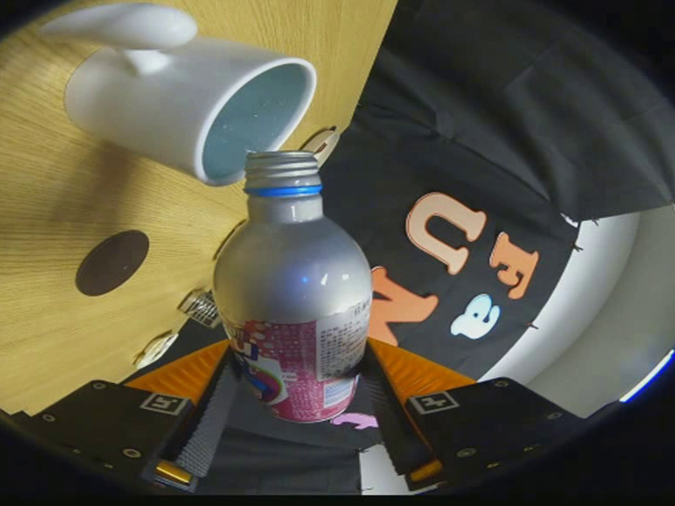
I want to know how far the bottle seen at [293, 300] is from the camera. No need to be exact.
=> Looks like 10 cm.
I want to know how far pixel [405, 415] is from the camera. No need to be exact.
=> Looks like 8 cm.
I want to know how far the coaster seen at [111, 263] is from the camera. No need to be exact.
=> Looks like 24 cm.
